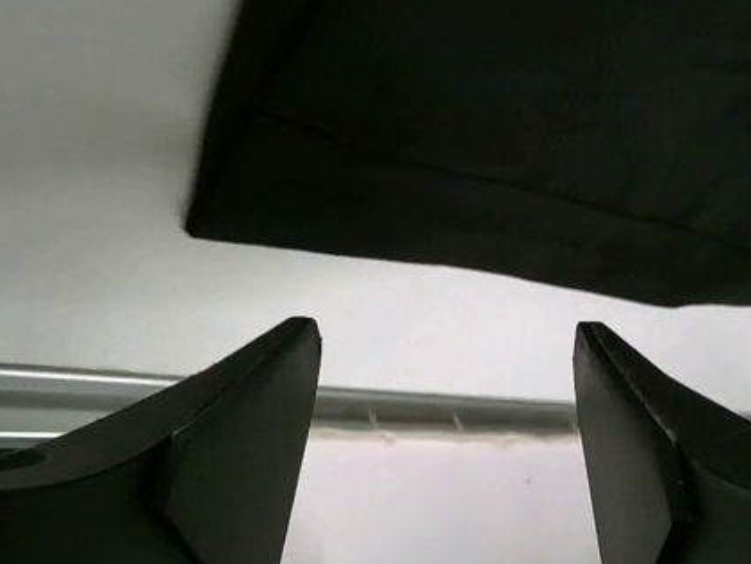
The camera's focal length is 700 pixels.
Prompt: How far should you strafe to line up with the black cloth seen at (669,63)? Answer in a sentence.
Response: The lateral shift required before the jaws line up with the black cloth is 6.2 cm right.

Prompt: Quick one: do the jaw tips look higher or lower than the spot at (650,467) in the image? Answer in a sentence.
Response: In the image, the jaw tips appear higher than the spot at (650,467).

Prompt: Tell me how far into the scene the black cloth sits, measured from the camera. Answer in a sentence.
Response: The z-distance from the camera to the black cloth is 19.7 cm.

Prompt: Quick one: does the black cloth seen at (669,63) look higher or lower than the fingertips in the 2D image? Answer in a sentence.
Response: The black cloth seen at (669,63) is higher in the 2D image.

